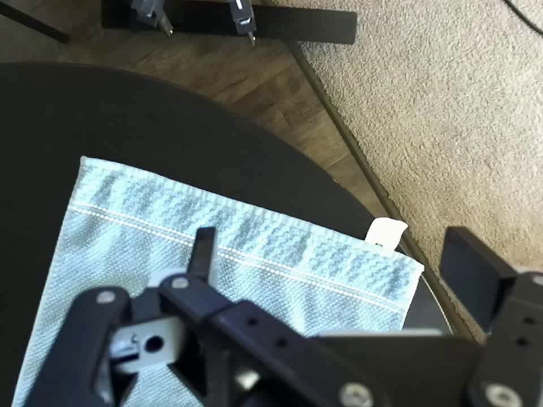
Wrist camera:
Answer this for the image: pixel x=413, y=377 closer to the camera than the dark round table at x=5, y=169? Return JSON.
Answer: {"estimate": true}
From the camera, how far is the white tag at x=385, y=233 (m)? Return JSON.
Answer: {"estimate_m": 0.47}
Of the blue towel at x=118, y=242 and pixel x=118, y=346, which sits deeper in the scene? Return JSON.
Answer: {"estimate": "blue towel at x=118, y=242"}
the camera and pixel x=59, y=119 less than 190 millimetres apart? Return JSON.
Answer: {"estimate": false}
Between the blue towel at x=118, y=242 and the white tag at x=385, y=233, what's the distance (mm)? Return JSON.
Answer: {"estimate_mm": 302}
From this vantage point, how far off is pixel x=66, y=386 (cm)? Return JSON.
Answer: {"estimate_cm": 8}
